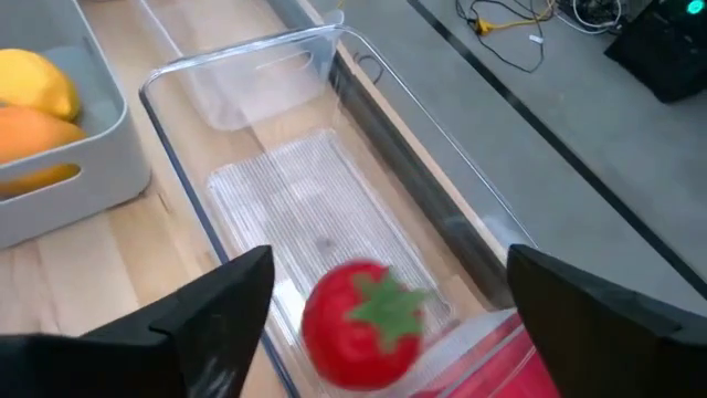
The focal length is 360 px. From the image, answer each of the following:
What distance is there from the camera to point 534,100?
1781mm

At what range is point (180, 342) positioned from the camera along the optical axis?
0.197 feet

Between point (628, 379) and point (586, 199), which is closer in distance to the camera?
point (628, 379)

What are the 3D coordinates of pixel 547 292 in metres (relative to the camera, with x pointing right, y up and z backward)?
(0.046, -0.022, -0.087)

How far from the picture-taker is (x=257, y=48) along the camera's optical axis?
0.251m

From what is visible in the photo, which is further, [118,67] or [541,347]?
[118,67]

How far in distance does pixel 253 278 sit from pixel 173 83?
31.9 cm

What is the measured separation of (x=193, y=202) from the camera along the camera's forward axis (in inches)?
6.99

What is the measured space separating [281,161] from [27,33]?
242 millimetres

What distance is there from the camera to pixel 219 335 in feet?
0.240

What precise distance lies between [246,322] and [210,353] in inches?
0.62

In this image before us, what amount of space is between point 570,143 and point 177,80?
5.806 ft

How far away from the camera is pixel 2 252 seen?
24.2 centimetres

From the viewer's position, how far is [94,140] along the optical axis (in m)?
0.210

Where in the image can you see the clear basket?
(289,216)

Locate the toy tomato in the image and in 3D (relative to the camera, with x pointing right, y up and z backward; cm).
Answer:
(359, 324), at (0.1, -6.9, -19.9)

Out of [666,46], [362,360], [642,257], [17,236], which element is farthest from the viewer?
[666,46]

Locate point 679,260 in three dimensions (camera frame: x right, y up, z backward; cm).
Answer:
(130.3, -24.4, -144.2)

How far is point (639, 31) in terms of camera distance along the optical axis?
1958 mm
